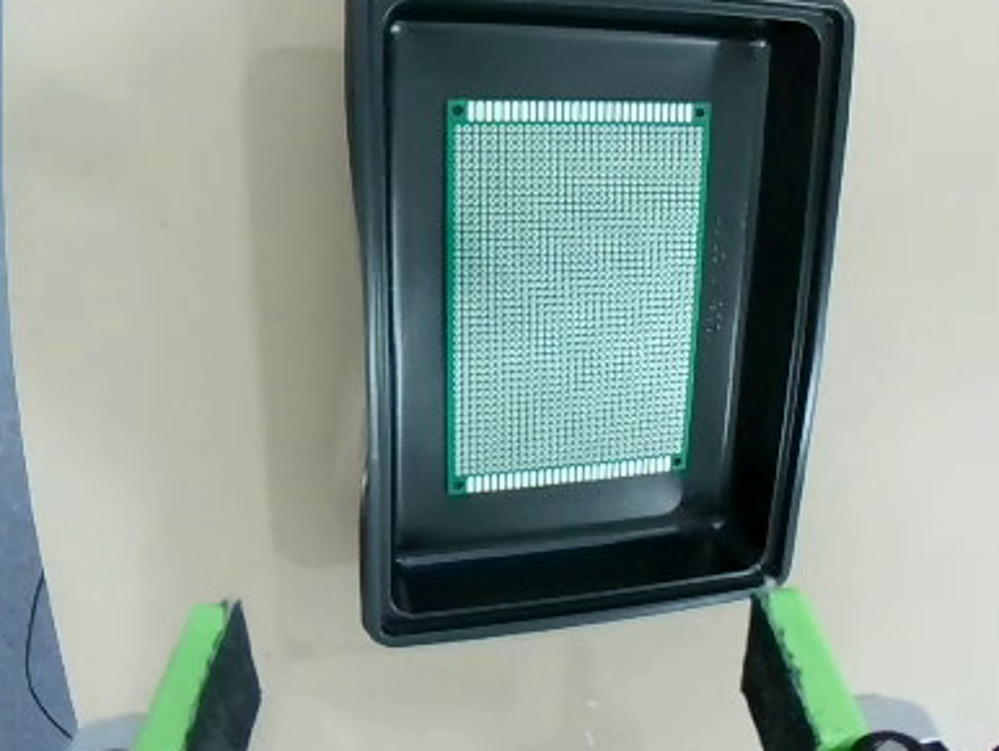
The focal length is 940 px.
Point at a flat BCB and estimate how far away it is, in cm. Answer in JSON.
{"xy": [573, 291], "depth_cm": 27.2}
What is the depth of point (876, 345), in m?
0.312
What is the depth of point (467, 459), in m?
0.279
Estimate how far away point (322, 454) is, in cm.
27.1
